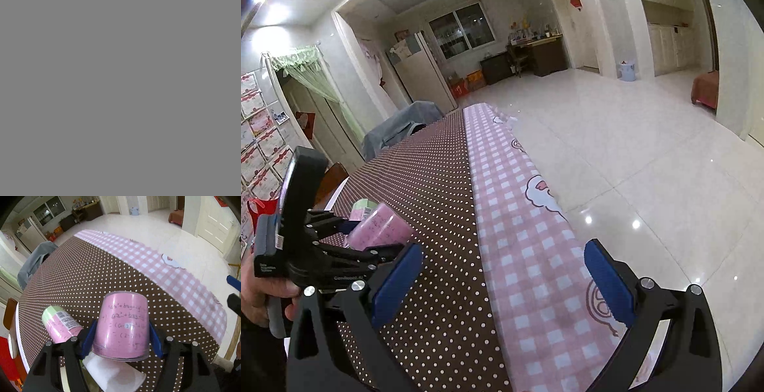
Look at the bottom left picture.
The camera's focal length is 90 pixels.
- Depth reading at point (188,250)? Tell me briefly.
- The depth is 43.9 in.
- Depth reading at the pink cup near (126,324)? Tell me briefly.
- The depth is 3.2 in.
- Depth reading at the brown polka-dot cloth near (84,280)? Tell me briefly.
- The depth is 9.5 in.
- Depth reading at point (126,246)? Tell me briefly.
- The depth is 10.5 in.
- Depth reading at point (109,311)? Tell me briefly.
- The depth is 3.6 in.
